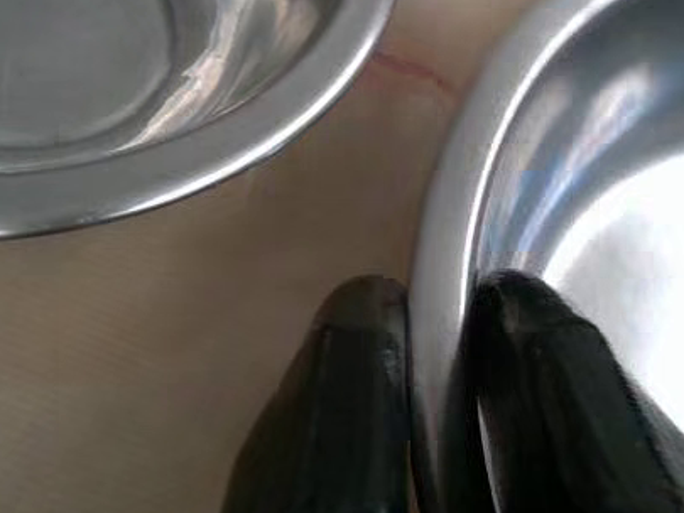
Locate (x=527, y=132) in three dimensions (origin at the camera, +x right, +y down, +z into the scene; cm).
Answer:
(2.9, -1.9, 10.7)

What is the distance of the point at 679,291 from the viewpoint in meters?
0.134

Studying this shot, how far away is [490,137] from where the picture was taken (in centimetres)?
9.1

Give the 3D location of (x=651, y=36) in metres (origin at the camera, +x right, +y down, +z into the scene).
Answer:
(0.053, -0.038, 0.113)

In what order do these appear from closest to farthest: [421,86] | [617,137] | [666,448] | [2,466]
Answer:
[666,448], [2,466], [617,137], [421,86]

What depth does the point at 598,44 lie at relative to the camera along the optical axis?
0.106m

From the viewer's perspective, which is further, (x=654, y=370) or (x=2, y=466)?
(x=654, y=370)

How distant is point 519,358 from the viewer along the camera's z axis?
0.233 feet

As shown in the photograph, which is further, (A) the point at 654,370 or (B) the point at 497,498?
(A) the point at 654,370

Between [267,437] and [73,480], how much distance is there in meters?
0.051

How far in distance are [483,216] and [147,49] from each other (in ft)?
0.249

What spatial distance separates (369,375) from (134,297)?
5.9cm

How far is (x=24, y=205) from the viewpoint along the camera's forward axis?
0.245 feet

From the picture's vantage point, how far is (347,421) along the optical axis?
0.209 ft

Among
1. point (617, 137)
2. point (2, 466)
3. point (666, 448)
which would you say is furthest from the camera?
point (617, 137)

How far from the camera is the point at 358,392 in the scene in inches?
2.61

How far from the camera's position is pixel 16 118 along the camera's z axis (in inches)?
4.74

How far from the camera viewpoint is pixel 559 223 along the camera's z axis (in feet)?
0.425

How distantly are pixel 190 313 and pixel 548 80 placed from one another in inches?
2.66

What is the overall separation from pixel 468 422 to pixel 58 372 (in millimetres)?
65

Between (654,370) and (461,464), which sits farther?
(654,370)

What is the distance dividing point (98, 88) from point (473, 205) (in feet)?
0.246

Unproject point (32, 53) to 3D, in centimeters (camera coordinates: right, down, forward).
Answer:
(-5.5, -3.6, 12.6)
